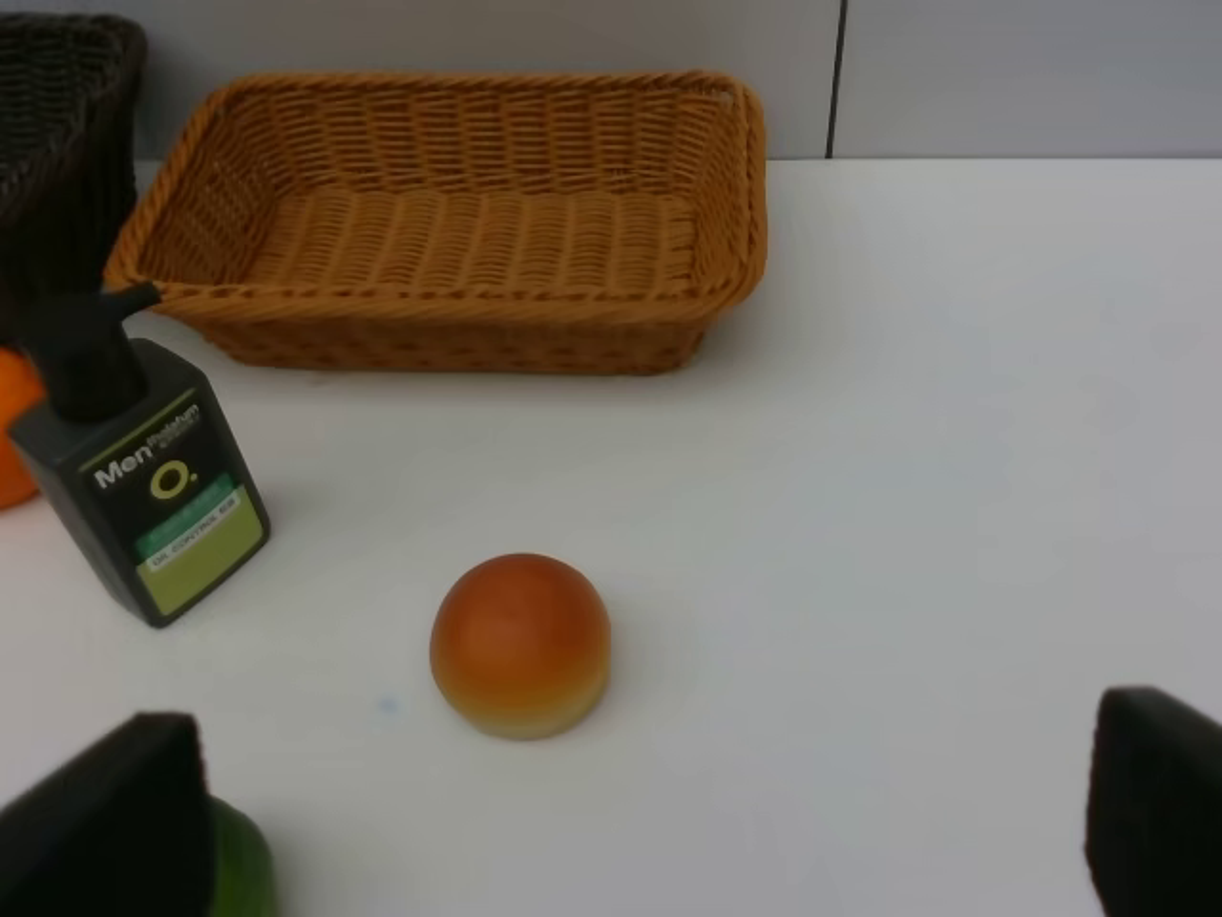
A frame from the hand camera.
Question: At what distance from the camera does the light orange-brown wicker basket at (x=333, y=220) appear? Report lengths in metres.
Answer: 0.653

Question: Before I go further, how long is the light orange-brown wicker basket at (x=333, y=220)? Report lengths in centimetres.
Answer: 30.5

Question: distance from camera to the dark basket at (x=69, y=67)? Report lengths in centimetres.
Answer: 66.2

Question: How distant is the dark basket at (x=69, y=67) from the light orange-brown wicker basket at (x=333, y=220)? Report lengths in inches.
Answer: 6.9

